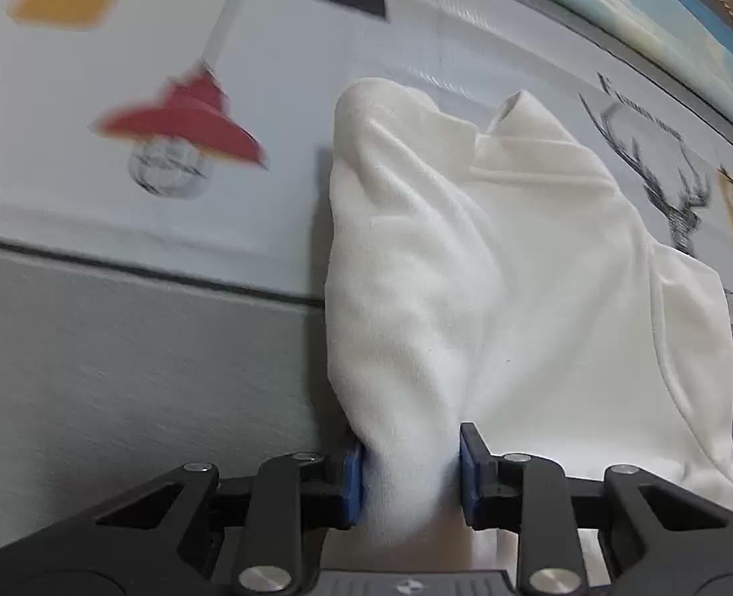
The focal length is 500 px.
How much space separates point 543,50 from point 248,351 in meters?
0.336

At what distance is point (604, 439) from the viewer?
0.578ft

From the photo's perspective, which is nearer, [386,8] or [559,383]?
[559,383]

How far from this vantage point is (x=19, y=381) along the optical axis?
14.5 centimetres

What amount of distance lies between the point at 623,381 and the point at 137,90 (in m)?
0.252

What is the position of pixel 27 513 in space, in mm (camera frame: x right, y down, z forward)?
(-120, 72, 130)

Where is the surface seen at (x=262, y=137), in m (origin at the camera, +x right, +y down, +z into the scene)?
(-0.049, -0.074, 0.218)

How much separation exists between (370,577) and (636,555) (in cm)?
4.2

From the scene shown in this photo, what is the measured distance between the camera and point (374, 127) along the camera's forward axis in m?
0.174

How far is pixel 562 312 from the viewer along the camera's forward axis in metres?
0.178

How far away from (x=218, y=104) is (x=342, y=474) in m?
0.183

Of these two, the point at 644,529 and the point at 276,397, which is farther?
the point at 276,397

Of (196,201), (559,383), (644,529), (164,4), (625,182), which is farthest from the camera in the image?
(625,182)

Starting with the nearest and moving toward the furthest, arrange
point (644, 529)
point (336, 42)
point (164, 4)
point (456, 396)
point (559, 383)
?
point (644, 529), point (456, 396), point (559, 383), point (164, 4), point (336, 42)

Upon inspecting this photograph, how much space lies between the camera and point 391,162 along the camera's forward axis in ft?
0.555

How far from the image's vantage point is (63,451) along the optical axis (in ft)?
0.470

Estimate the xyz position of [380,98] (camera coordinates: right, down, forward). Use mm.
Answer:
(4, -80, 188)

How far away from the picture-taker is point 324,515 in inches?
3.76

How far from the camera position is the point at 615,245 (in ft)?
0.638

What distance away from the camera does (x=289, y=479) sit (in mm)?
92

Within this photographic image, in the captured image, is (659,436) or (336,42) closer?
(659,436)

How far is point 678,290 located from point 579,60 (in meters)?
0.266

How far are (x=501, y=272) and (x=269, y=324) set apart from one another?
8.9 centimetres
